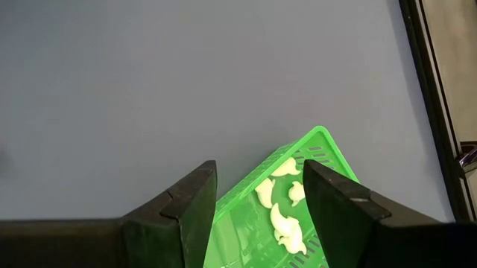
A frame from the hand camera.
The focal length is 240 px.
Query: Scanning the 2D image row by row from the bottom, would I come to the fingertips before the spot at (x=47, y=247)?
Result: No.
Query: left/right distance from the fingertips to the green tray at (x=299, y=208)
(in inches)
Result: Right: 2.0 inches.
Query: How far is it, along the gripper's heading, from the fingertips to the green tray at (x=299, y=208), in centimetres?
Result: 10.0 centimetres.
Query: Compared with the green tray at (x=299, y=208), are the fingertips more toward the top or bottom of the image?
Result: Top.
